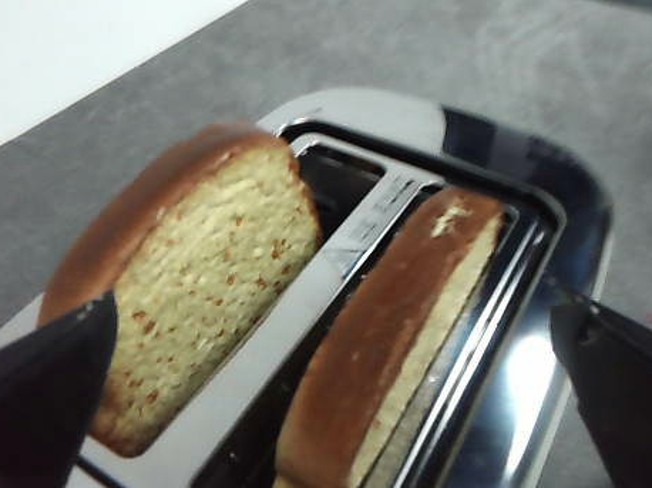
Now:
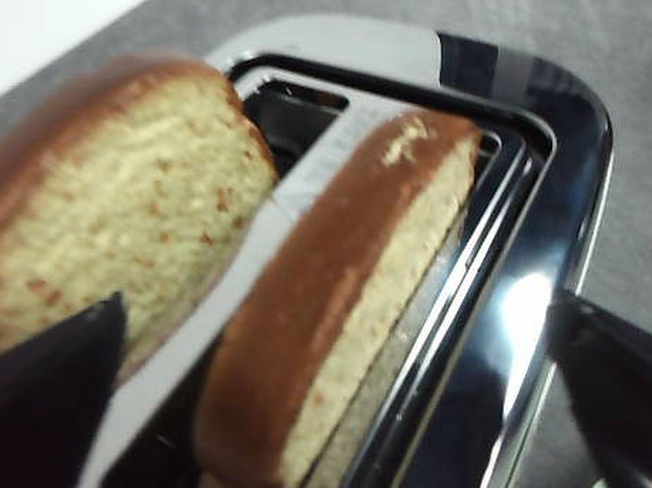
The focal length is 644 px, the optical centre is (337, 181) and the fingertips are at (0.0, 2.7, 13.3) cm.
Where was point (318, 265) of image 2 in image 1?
[383, 316]
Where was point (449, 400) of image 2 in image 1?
[474, 435]
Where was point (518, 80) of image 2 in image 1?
[532, 161]
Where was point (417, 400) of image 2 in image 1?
[447, 433]
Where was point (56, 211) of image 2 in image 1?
[160, 254]
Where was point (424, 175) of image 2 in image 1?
[464, 247]
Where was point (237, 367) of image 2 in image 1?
[319, 393]
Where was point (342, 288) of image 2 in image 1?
[403, 336]
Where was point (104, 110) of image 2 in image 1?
[202, 174]
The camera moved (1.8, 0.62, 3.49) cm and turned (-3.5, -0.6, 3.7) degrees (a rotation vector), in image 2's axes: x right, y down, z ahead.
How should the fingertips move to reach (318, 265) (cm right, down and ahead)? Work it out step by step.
Same point in image 1: (383, 316)
Lens distortion: small
With the camera's turn undone = (383, 316) rotated by (3.5, 0.6, -3.7) degrees = (397, 272)
Shift in x = 397 - 318 = 79 px
Pixels from centre = 397 - 337 = 60 px
Depth = (focal length × move right - pixels from centre × move ahead) / shift = (644 × 1.8 - 60 × 3.49) / 79 = (1159.2 - 209.4) / 79 = 949.8 / 79 = 12.0 cm
Right of the camera = (x - centre x) × depth / focal length = (318 - 337) × 12.0 / 644 = -0.4 cm
Down from the camera = (y - centre y) × depth / focal length = (265 - 181) × 12.0 / 644 = 1.6 cm
From the fingertips = (right, down, depth) - fingertips = (-0.4, 1.6, 12.0) - (0.0, 2.7, 13.3) = (-0.4, -1.1, -1.3) cm
Is that point where the fingertips would close? maybe
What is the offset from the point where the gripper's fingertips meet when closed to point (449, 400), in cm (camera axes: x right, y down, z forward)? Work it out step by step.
Same point in image 1: (474, 435)
Lens distortion: small
With the camera's turn undone = (474, 435) rotated by (3.5, 0.6, -3.7) degrees = (493, 382)
Shift in x = 493 - 449 = 44 px
Pixels from centre = 493 - 337 = 156 px
Depth = (focal length × move right - pixels from centre × move ahead) / shift = (644 × 1.8 - 156 × 3.49) / 44 = (1159.2 - 544.44) / 44 = 614.76 / 44 = 14.0 cm
Right of the camera = (x - centre x) × depth / focal length = (449 - 337) × 14.0 / 644 = 2.4 cm
Down from the camera = (y - centre y) × depth / focal length = (400 - 181) × 14.0 / 644 = 4.8 cm
From the fingertips = (right, down, depth) - fingertips = (2.4, 4.8, 14.0) - (0.0, 2.7, 13.3) = (2.4, 2.1, 0.7) cm
Is that point where the fingertips would close? no
